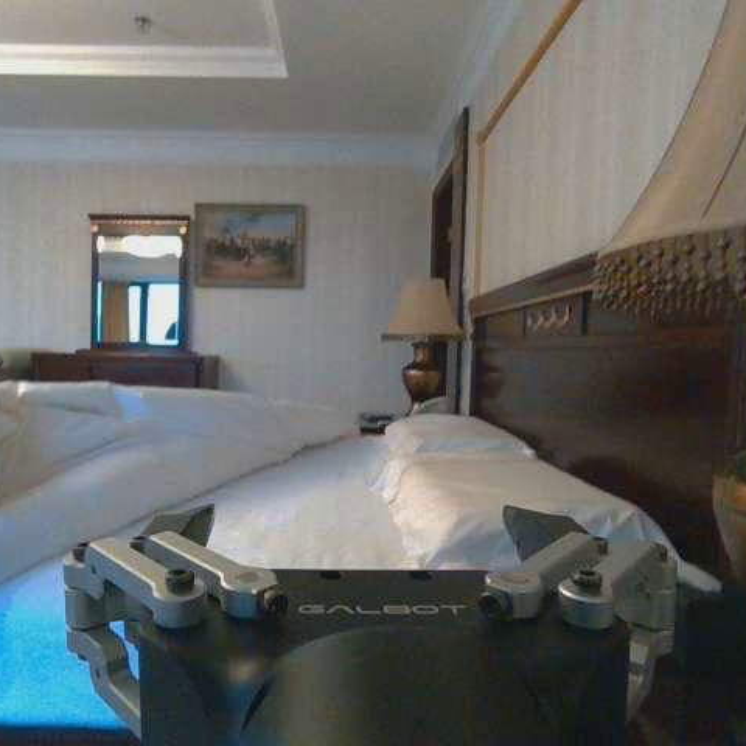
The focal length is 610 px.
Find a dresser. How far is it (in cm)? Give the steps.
Location: (132, 369)
Opposite edges: (33, 363), (216, 370)
Size in pixels = sqrt((216 - 33)**2 + (370 - 363)**2) = 183 px
Physical size ~ 119.8 cm
Distance = focal length * physical size / size in pixels = 610 * 119.8 / 183 = 399.3 cm
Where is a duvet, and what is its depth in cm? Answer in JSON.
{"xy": [16, 473], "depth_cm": 117.2}
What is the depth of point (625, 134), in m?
1.389
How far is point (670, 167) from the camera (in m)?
0.495
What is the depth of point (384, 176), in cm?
439.8
